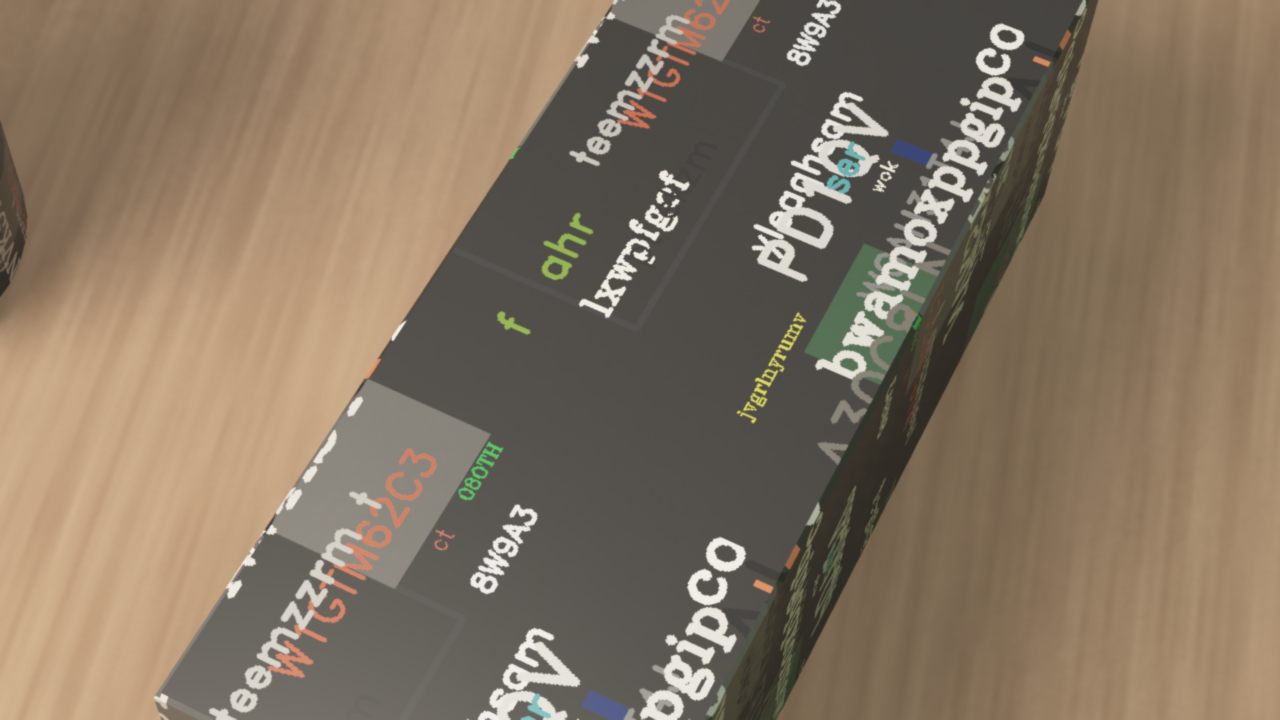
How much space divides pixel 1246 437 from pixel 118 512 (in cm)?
21.2

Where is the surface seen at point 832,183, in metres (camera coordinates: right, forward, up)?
(0.032, 0.413, 0.029)

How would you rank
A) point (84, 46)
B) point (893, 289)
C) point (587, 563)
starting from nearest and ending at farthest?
point (587, 563) < point (893, 289) < point (84, 46)

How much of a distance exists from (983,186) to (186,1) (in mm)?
194

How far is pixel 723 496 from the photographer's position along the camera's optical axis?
38.1 cm

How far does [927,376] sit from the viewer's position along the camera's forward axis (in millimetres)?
440

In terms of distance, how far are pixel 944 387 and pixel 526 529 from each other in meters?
0.123

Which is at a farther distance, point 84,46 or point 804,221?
point 84,46

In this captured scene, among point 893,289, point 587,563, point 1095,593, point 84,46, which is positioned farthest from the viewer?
point 84,46

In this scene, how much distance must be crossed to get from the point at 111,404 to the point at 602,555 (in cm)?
13.6

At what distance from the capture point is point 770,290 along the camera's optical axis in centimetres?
40.1

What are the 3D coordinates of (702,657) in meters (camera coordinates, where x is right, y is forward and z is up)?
(0.009, 0.366, -0.044)

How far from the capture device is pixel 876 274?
15.88 inches

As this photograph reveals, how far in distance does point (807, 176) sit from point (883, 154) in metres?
0.014

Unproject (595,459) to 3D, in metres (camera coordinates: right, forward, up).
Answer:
(-0.007, 0.384, -0.015)

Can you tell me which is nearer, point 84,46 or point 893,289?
point 893,289

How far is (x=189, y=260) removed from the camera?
0.488 meters

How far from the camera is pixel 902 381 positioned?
0.410 meters

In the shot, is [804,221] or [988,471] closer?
[804,221]

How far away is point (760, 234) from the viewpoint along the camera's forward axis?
40.7 cm

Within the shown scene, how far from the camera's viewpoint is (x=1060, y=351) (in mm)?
482

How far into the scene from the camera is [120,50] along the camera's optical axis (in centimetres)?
51.6
